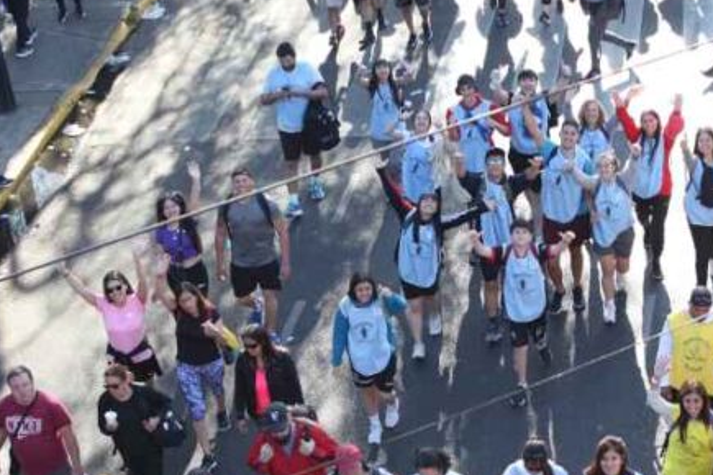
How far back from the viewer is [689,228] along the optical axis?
1490 cm

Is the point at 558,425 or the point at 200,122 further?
the point at 200,122

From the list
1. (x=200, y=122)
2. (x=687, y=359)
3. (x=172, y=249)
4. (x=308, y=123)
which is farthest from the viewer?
(x=200, y=122)

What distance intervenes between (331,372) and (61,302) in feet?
9.26

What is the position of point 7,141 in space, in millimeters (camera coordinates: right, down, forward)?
(-3312, -902, 19106)

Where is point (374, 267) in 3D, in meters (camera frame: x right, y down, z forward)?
(0.15, 0.24, 15.90)

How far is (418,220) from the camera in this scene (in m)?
13.4

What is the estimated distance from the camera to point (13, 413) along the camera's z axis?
38.3ft

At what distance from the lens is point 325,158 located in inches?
707

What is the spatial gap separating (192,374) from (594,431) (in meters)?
2.67

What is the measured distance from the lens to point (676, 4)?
70.3ft

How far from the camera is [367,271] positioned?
1582 centimetres

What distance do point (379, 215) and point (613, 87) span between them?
344cm

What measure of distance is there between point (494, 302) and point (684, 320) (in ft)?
9.71

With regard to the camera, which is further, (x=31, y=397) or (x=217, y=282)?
(x=217, y=282)

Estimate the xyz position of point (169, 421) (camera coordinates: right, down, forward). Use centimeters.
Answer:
(-110, 109, 1171)

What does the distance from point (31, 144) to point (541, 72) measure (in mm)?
5014

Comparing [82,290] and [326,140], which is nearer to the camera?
[82,290]

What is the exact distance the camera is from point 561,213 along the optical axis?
1407cm

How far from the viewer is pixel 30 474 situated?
11.8 metres

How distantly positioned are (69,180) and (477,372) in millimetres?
5949

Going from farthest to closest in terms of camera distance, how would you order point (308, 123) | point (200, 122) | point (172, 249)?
point (200, 122)
point (308, 123)
point (172, 249)

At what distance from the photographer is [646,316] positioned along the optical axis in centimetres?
1448
